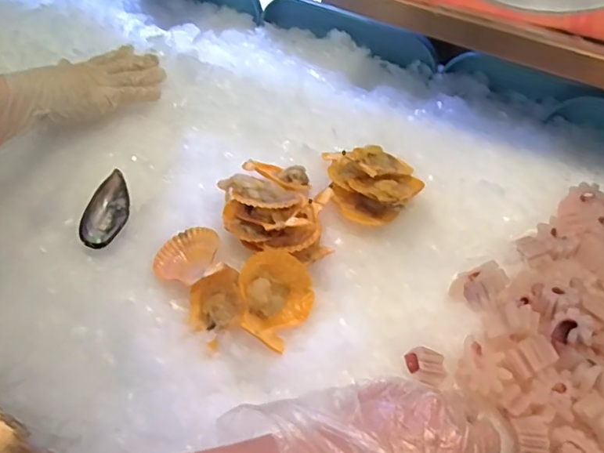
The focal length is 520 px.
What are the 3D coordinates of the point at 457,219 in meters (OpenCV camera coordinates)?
(0.145, -0.006, 0.492)

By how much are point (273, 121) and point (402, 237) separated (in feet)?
0.681

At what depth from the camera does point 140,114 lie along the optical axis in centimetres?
58.5

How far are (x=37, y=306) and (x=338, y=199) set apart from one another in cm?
28.7

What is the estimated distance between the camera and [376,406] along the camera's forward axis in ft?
1.005

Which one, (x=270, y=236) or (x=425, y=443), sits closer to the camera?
(x=425, y=443)

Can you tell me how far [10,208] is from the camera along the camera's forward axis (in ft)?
1.719

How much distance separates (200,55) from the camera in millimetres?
655

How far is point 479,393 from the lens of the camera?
381mm

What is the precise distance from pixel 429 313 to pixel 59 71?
0.453 metres

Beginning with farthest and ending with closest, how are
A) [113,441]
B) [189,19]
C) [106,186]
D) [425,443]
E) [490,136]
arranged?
[189,19] → [490,136] → [106,186] → [113,441] → [425,443]

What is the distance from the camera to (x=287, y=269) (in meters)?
0.442

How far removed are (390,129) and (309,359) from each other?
282 mm

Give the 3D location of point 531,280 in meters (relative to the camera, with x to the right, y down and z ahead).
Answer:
(0.191, 0.045, 0.439)

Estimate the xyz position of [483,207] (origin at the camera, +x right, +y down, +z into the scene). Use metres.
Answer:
(0.173, -0.018, 0.501)

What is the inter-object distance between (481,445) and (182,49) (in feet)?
1.839

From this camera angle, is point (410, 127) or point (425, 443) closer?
point (425, 443)

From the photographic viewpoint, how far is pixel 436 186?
20.47 inches

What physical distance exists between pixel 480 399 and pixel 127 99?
467 mm

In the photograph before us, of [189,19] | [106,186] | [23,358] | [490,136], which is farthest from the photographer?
[189,19]

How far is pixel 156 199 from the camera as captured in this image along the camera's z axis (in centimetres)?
50.7

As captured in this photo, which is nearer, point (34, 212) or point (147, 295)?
point (147, 295)

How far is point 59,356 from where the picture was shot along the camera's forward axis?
42.1 centimetres
